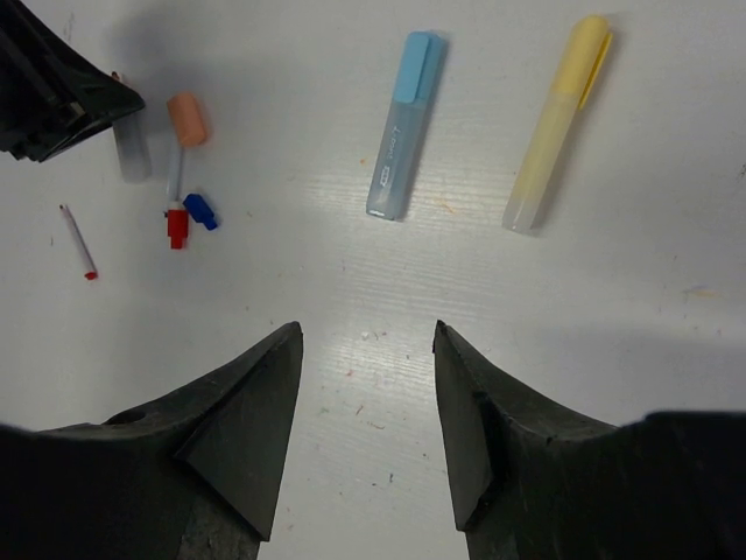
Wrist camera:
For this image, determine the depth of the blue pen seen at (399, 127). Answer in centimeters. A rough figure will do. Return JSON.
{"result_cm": 29}
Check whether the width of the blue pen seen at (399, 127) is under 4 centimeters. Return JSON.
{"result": true}
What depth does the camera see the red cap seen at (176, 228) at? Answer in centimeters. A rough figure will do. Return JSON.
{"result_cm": 39}
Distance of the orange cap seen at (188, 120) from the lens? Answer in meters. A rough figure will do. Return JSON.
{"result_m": 0.37}
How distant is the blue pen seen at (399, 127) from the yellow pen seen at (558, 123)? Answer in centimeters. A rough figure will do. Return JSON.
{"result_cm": 10}
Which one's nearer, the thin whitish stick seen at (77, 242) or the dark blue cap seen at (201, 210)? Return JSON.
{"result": "dark blue cap"}
